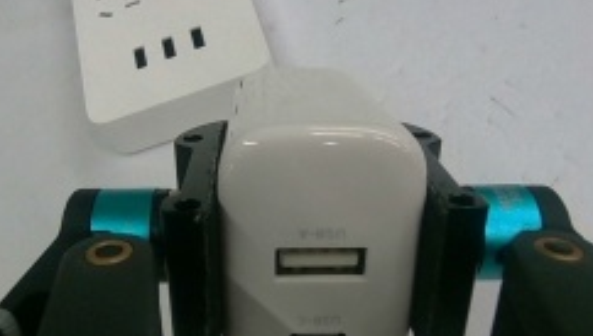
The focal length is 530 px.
the spot at 52,192 depth estimate - 0.253 m.
depth reading for the spot at 388,246 - 0.089 m.
the charger at 319,271 z-depth - 0.091 m.
distance between the spot at 555,246 and the charger at 319,271 - 0.036 m.
the spot at 133,268 depth (from camera) - 0.070 m.
